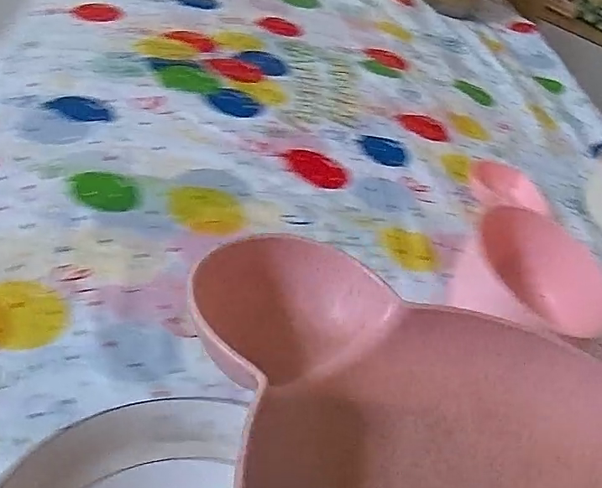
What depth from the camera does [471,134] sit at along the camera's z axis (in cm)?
59.6

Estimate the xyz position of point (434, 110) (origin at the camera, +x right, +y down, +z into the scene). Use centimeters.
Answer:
(13.1, -13.5, 60.7)

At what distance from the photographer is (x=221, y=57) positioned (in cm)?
55.5

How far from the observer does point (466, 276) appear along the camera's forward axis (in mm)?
381

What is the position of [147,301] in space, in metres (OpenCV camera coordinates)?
(-0.084, 0.030, 0.338)

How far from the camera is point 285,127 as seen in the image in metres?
0.50

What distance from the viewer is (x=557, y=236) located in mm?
428

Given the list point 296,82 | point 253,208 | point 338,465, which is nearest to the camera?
point 338,465

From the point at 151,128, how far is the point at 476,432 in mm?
336

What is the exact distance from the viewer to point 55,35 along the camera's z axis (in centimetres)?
51.2

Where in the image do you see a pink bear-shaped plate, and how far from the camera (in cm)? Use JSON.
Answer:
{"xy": [467, 454], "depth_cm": 19.4}

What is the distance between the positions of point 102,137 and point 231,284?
0.896 ft

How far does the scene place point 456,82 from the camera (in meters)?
0.68

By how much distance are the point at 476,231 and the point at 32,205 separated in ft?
0.90

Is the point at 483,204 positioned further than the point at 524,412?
Yes

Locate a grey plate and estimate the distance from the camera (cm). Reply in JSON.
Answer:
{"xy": [114, 479], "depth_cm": 23.5}

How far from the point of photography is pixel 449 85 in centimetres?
66.5

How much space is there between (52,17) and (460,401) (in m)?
0.51

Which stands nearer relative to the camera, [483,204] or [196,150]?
[196,150]
